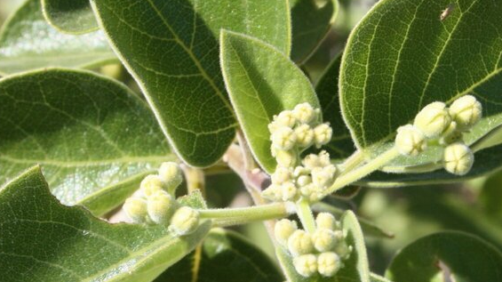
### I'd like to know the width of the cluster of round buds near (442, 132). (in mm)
13 mm

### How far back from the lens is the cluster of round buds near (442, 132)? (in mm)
253 mm

